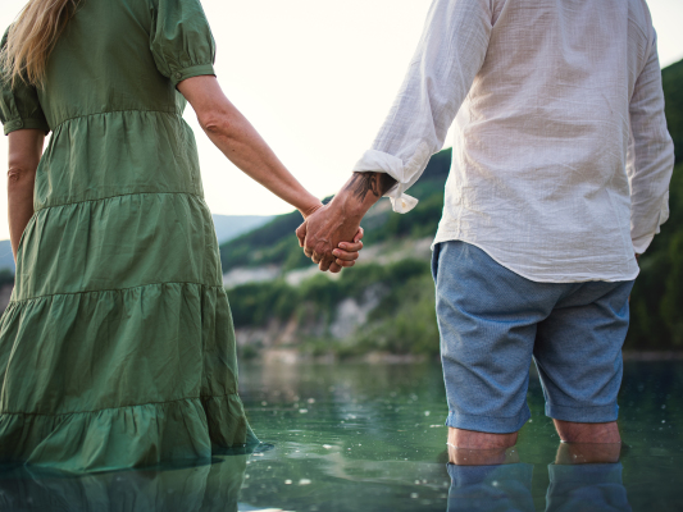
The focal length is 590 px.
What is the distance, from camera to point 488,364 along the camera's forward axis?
1.09m

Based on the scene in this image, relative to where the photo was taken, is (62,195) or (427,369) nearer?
(62,195)

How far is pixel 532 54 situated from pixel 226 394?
937mm

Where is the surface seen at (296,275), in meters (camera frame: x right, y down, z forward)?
(-3.17, 1.40, 41.26)

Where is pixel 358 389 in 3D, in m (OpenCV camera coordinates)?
(0.12, 0.96, 4.19)

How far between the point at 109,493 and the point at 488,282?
73cm

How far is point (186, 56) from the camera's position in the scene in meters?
1.18

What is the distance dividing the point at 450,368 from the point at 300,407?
1.73 meters

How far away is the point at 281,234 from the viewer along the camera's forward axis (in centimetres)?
4913

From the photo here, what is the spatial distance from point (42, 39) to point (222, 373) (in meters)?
0.79

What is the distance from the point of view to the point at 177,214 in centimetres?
121

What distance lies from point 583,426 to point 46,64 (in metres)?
1.36

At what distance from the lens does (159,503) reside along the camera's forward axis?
81 centimetres

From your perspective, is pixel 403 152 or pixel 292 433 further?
pixel 292 433

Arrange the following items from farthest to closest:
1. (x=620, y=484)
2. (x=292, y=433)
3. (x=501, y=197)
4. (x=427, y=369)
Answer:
(x=427, y=369) → (x=292, y=433) → (x=501, y=197) → (x=620, y=484)

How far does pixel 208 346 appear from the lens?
124 cm

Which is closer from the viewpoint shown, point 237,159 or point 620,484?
point 620,484

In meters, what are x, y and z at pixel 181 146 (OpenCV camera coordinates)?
(-0.36, -0.24, 1.29)

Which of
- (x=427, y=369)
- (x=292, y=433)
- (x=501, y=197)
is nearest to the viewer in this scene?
(x=501, y=197)

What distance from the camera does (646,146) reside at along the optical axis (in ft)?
4.62

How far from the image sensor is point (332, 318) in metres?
30.6

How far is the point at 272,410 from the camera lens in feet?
8.60

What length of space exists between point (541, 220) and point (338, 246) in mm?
466
